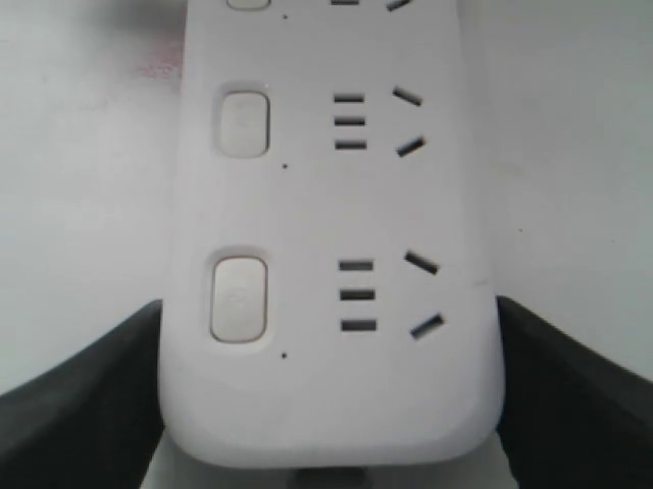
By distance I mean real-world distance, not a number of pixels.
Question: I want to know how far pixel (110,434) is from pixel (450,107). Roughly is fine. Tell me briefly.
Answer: 0.10 m

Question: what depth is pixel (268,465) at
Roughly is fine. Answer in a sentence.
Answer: The depth is 0.09 m.

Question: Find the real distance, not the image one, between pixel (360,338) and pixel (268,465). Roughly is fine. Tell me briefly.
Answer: Looks like 0.03 m.

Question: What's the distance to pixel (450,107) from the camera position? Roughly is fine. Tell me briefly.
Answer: 0.12 m, roughly.

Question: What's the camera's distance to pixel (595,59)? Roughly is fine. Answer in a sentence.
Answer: I'd say 0.16 m.

